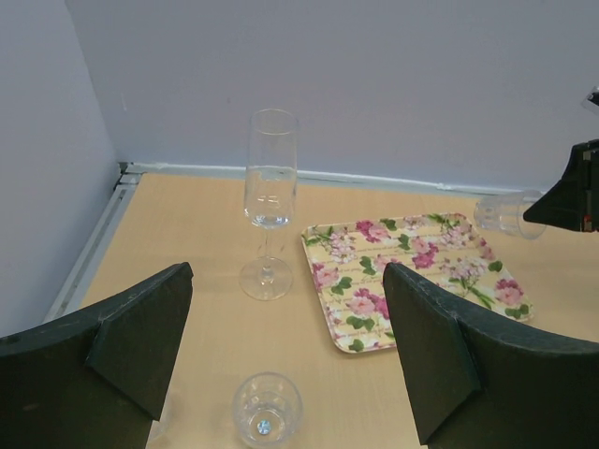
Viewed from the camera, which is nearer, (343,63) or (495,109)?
(343,63)

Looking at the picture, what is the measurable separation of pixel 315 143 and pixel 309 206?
12.1 centimetres

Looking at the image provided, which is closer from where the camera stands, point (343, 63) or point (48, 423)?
point (48, 423)

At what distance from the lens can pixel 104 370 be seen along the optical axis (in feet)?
0.278

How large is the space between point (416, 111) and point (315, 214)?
0.804 feet

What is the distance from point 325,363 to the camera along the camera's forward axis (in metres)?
0.438

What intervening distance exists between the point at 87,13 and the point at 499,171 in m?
0.739

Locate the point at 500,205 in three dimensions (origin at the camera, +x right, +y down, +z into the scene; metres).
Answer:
(0.272, -0.034, 0.499)

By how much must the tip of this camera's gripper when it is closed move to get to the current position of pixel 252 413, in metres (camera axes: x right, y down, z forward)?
(-0.047, 0.180, 0.239)

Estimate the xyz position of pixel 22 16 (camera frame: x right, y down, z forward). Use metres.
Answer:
(-0.327, -0.250, 0.426)

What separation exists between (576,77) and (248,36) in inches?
20.31

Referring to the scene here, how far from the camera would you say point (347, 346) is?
452 millimetres

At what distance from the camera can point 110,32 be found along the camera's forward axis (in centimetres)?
53.4

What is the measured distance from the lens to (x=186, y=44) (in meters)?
0.547

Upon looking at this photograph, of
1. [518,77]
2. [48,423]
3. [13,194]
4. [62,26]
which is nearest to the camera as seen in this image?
[48,423]

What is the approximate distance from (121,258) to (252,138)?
0.293 m

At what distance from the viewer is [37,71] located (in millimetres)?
455

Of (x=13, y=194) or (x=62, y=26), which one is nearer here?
(x=13, y=194)

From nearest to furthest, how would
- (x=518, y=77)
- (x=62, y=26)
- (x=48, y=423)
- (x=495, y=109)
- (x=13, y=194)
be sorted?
(x=48, y=423), (x=13, y=194), (x=62, y=26), (x=518, y=77), (x=495, y=109)

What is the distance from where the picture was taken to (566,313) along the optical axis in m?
0.522

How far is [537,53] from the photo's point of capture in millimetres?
548

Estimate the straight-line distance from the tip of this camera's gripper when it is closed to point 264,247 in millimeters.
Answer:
410

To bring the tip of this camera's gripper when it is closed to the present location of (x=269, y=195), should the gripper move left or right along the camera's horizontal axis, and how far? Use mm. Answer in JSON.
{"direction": "left", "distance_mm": 30}

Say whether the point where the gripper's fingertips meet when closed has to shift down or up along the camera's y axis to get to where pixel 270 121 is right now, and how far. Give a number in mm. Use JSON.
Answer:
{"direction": "up", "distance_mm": 119}

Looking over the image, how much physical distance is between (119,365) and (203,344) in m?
0.370

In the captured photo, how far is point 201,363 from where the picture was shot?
16.64 inches

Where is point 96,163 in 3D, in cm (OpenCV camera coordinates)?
(-34.5, -11.2, 61.1)
